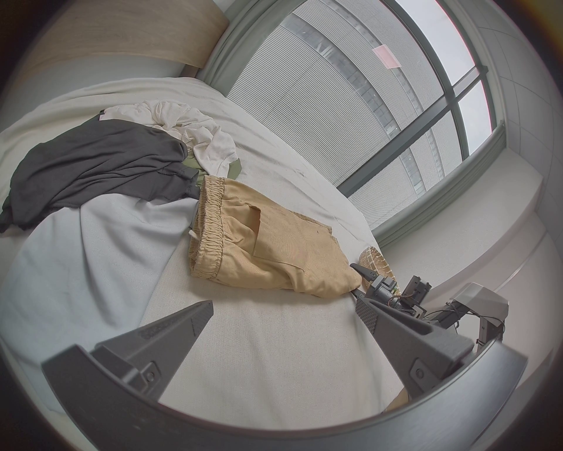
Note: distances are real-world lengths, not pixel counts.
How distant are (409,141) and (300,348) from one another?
1666 millimetres

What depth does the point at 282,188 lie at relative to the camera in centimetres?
50.3

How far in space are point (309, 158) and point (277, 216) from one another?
117.0cm

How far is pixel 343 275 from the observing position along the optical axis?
0.362 meters

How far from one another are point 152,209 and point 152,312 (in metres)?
0.126

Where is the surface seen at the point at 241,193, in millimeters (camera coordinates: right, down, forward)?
(-72, -60, 270)

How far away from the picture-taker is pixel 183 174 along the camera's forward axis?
0.208 meters

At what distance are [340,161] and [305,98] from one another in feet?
2.066

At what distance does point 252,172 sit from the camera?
0.432 m

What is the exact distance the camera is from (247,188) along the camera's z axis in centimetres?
28.0

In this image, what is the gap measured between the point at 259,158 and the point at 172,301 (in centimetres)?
51.0

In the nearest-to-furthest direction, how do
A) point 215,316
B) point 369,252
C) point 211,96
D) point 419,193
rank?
point 215,316 < point 369,252 < point 211,96 < point 419,193

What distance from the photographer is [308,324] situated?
257 millimetres

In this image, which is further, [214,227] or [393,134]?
[393,134]

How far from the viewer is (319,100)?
948 mm

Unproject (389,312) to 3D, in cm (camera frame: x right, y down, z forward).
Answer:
(5.6, 4.5, 6.1)

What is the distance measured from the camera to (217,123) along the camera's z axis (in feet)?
1.540

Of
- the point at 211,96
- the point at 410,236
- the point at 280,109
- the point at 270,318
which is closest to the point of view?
the point at 270,318

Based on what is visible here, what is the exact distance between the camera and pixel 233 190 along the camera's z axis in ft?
0.830

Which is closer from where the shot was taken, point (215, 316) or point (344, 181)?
point (215, 316)

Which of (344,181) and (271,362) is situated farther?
(344,181)

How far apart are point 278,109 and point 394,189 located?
1401 millimetres

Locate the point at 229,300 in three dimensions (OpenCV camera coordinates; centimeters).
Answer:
(-7.3, 10.4, 19.4)
